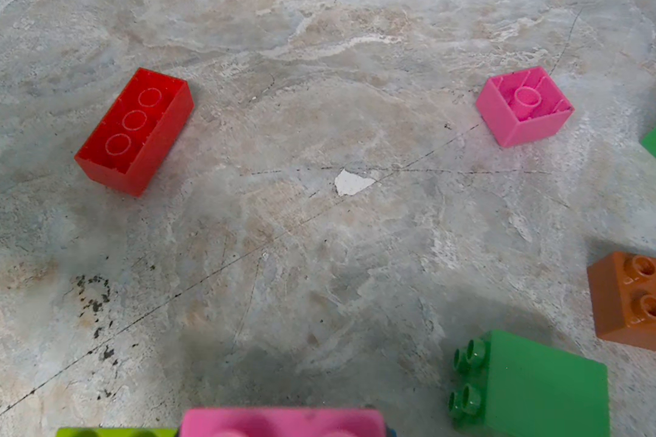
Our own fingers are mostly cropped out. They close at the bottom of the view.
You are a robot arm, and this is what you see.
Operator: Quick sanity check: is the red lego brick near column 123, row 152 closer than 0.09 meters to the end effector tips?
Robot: no
